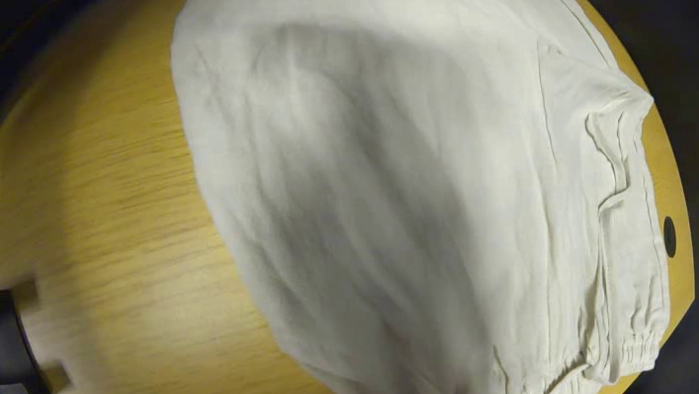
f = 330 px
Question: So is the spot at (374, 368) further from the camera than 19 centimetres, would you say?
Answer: Nope

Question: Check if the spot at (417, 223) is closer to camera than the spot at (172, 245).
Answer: Nope

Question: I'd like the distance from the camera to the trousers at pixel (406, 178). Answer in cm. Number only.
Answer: 14

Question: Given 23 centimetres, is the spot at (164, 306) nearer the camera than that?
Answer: Yep

